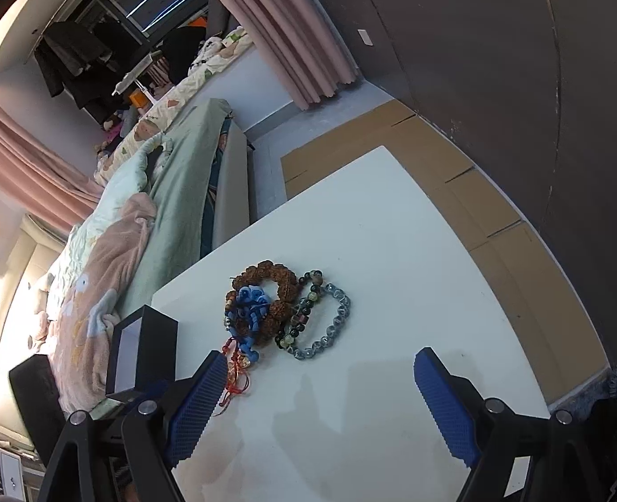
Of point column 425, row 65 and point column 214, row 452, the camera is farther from point column 425, row 65.
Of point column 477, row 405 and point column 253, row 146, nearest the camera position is point column 477, row 405.
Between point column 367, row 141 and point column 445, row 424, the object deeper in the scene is point column 367, row 141.
